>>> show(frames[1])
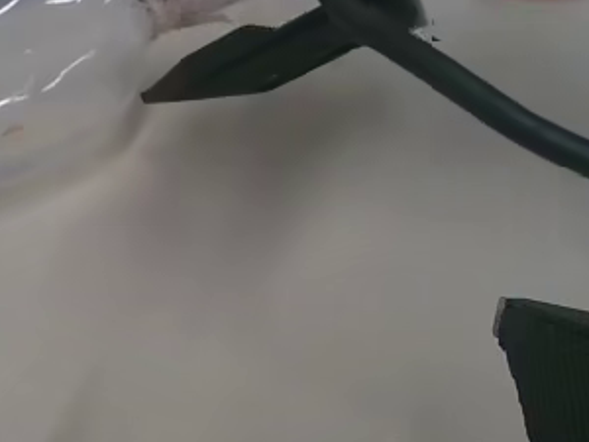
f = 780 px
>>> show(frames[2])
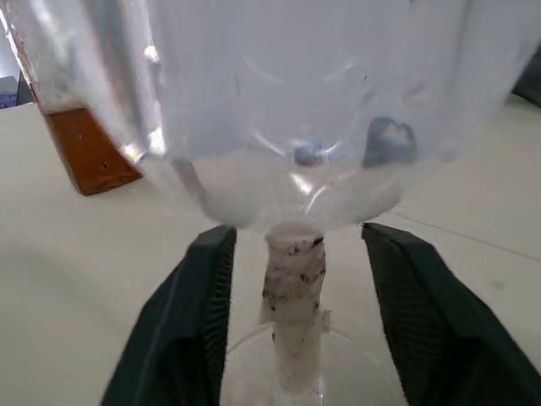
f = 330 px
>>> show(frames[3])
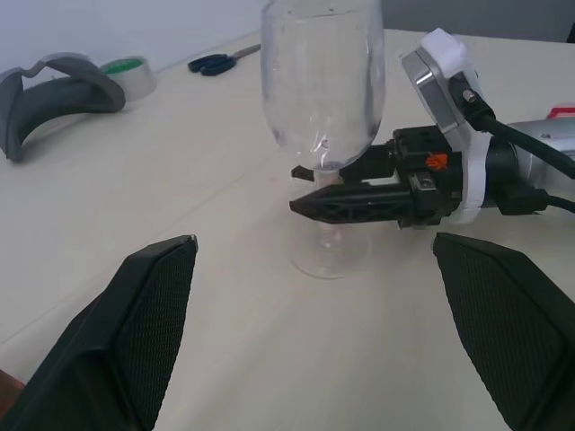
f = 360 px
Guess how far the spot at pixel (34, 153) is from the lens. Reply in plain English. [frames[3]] 493 mm or so.
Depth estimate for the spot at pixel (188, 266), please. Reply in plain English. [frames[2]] It's roughly 71 mm from the lens.
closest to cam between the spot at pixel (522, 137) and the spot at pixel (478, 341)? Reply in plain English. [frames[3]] The spot at pixel (478, 341) is in front.
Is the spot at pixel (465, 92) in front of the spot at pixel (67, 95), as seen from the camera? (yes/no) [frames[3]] yes
